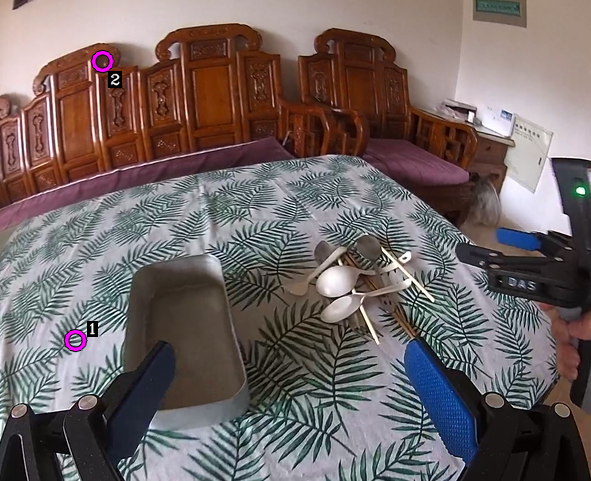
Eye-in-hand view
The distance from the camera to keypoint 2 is 92 cm.
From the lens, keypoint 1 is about 29 cm away.
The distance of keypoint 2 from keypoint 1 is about 135 cm.
